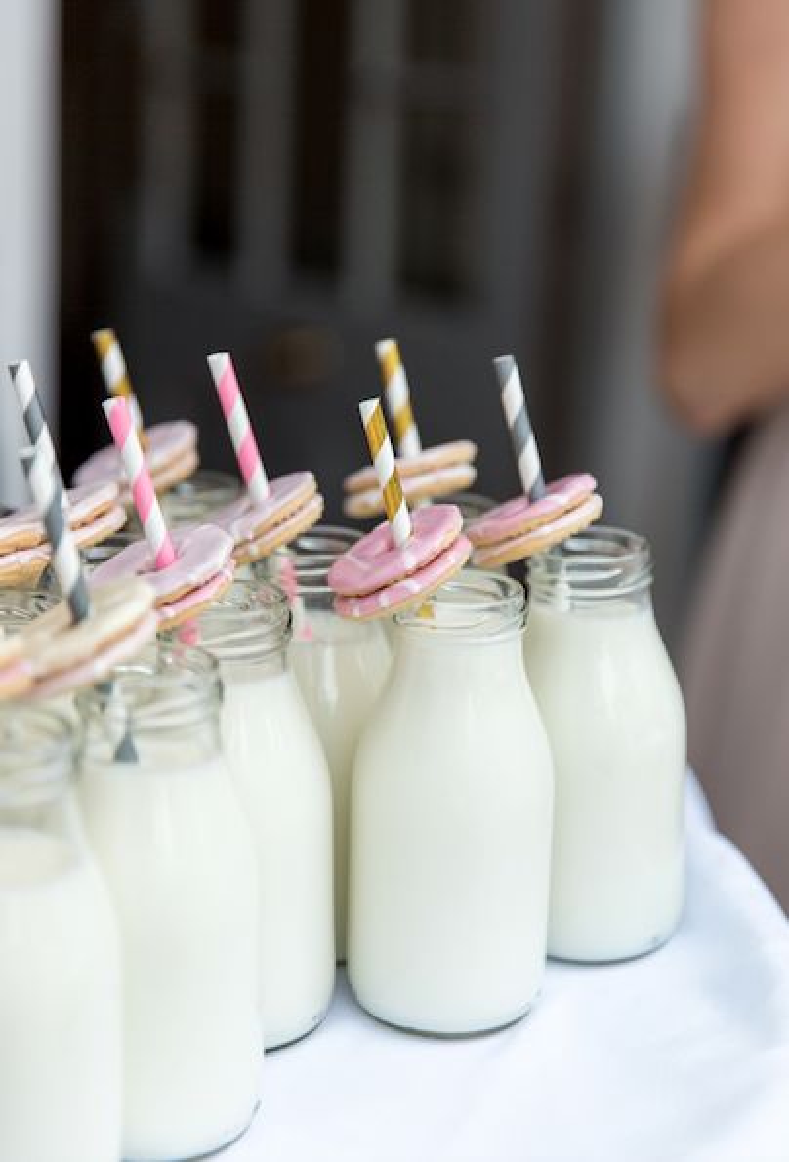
Operator: Let me know whether the glass milk bottle seen at (454, 821) is farther from the camera than 180cm. True or false?
Robot: False
Operator: How far away does the iced cookie seen at (180, 575) sit from the point where this was shot? Measure in cm.
Robot: 80.5
Operator: what depth is the pink striped straw seen at (139, 481) at
Measure in cm.
Robot: 82.6
